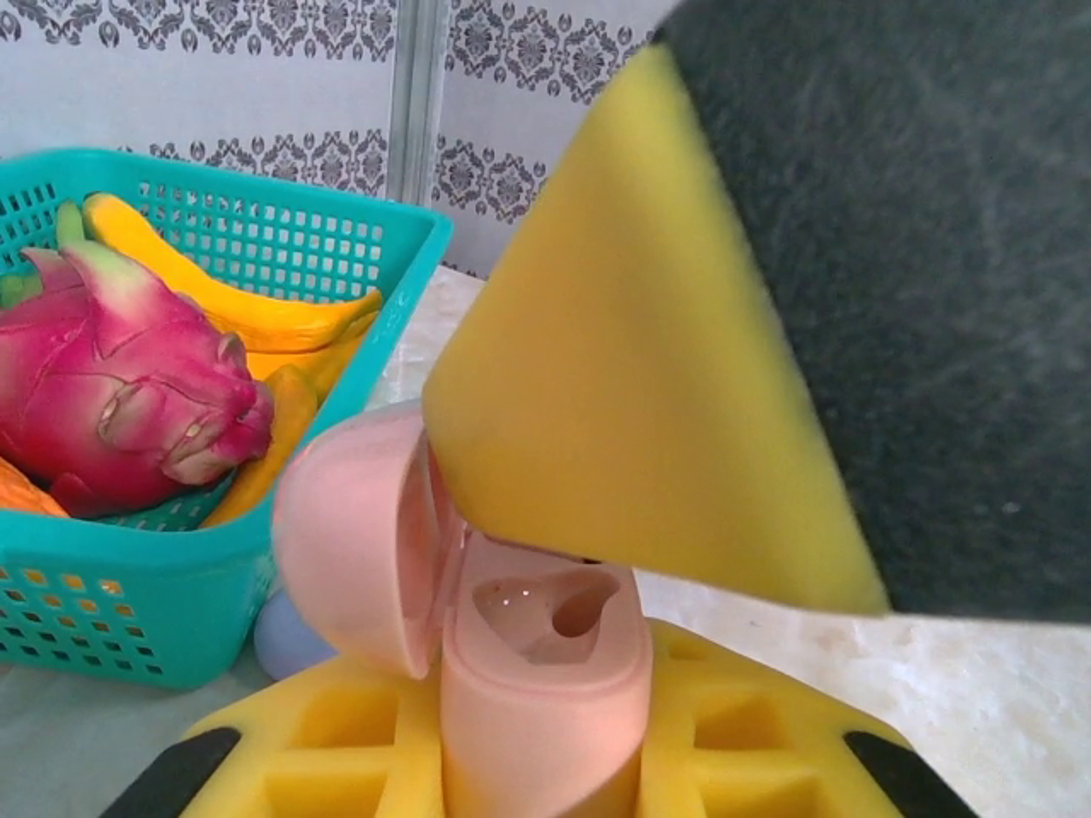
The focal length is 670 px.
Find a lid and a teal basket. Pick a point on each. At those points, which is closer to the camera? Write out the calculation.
Lid: at (369, 527), depth ≈ 6.0 cm
Teal basket: at (142, 600), depth ≈ 19.5 cm
Depths: 6.0 < 19.5
Closer: lid
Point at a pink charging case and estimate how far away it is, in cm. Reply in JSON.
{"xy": [542, 634], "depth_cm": 7.5}
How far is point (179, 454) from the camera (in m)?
0.28
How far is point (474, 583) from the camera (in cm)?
7.4
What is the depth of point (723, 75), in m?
0.04
